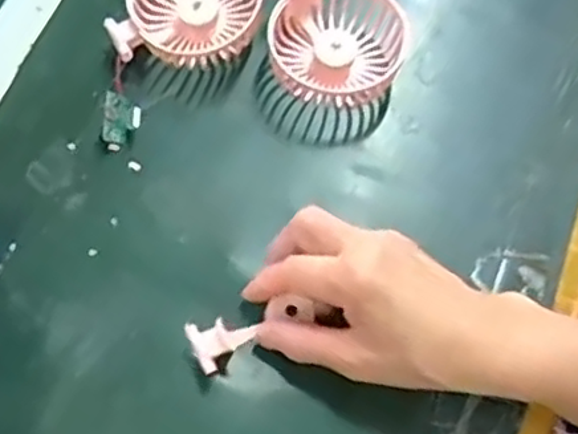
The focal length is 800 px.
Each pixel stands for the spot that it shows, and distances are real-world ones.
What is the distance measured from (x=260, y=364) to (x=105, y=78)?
226 millimetres

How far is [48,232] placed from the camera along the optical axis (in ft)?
1.614

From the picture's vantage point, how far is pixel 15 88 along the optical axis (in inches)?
21.21

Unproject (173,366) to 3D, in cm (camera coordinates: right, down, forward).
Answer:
(-6.9, 8.8, 45.6)

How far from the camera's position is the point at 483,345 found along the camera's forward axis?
1.353 ft

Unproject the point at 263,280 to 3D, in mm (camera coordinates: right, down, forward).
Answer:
(-17, 38, 460)

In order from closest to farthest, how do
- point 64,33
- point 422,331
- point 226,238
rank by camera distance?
point 422,331
point 226,238
point 64,33

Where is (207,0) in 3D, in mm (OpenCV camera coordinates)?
(-58, -144, 554)

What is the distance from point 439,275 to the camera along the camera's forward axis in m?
0.433

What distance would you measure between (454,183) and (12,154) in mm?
285

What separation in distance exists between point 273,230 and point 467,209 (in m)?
0.124

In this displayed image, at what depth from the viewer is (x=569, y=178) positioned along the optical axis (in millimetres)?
540

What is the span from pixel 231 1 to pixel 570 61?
0.234 m

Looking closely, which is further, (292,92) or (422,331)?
(292,92)

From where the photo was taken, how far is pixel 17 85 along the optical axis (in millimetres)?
540

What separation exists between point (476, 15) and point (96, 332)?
34.0 cm

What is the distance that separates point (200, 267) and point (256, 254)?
0.037 metres

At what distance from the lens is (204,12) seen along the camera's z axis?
55.4 cm

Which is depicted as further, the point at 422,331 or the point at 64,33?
the point at 64,33

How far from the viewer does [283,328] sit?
17.86 inches

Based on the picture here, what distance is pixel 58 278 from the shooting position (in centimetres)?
47.8

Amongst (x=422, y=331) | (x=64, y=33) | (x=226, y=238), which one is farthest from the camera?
(x=64, y=33)
